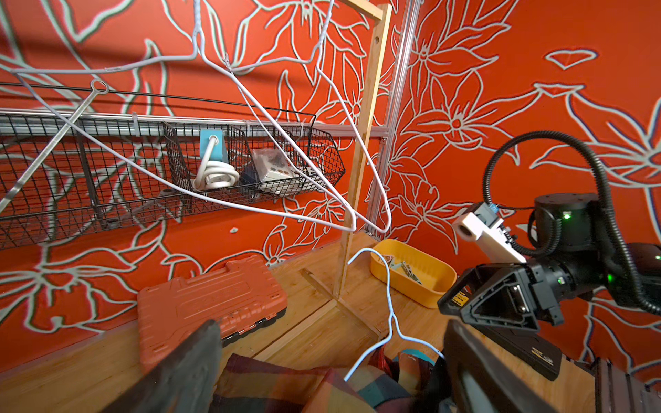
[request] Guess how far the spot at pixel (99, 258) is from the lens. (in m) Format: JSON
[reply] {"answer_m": 0.444}
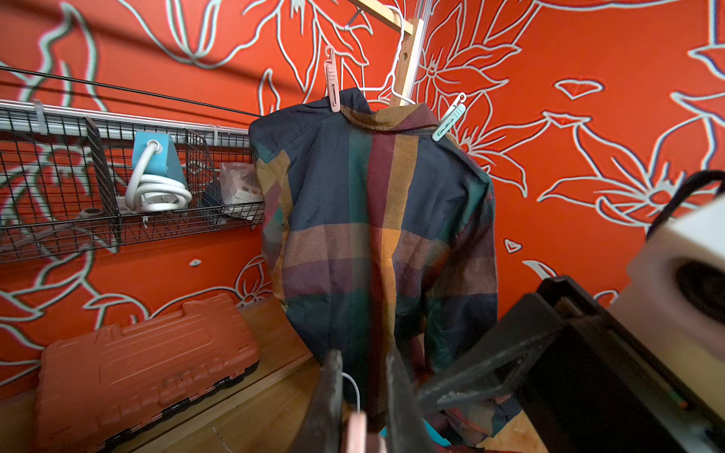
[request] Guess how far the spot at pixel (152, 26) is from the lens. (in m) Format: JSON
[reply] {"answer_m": 0.364}
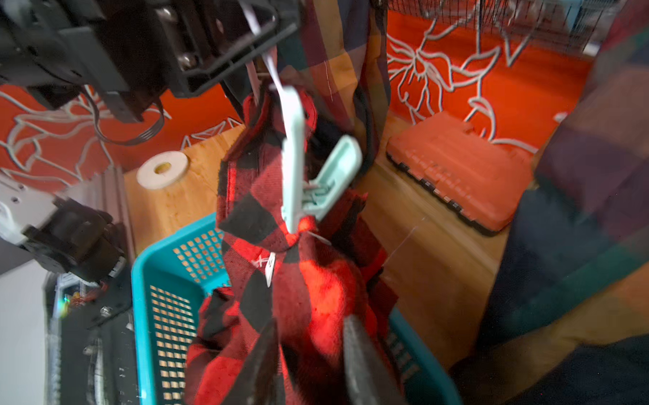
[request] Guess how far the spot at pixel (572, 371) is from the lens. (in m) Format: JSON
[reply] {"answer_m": 0.192}
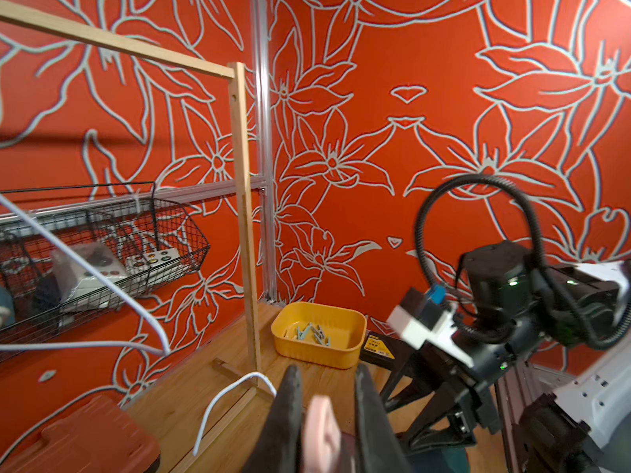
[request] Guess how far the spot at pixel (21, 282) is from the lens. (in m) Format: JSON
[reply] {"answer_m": 0.417}
